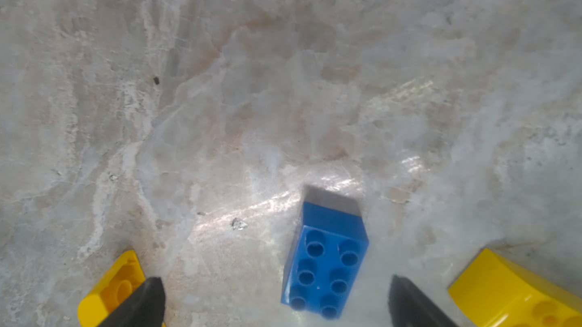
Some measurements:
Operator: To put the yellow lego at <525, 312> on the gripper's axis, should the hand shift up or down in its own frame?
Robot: down
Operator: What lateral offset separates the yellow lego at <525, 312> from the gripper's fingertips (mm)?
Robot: right by 119 millimetres
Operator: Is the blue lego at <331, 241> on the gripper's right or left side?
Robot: right
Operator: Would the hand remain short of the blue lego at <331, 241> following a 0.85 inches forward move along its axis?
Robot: yes
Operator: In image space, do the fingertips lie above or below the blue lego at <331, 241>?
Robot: below
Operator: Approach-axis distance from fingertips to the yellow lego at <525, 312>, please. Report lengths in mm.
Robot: 18 millimetres
